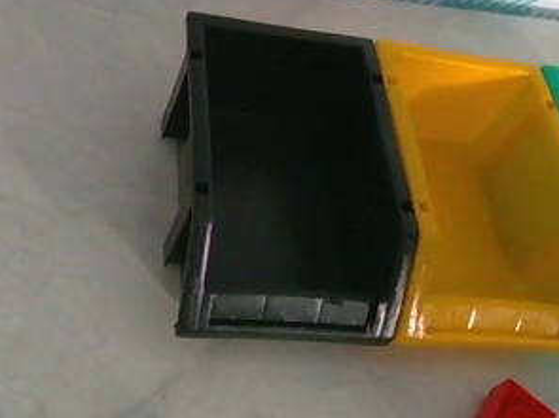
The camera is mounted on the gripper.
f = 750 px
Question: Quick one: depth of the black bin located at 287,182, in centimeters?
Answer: approx. 48.4 centimeters

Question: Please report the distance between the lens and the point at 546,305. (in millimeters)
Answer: approx. 444 millimeters

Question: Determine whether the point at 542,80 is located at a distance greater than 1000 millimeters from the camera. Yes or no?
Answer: no

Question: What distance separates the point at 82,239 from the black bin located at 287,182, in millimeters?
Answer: approx. 139 millimeters

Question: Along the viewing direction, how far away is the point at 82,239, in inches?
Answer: approx. 16.5 inches

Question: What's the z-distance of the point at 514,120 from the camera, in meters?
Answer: approx. 0.514 meters

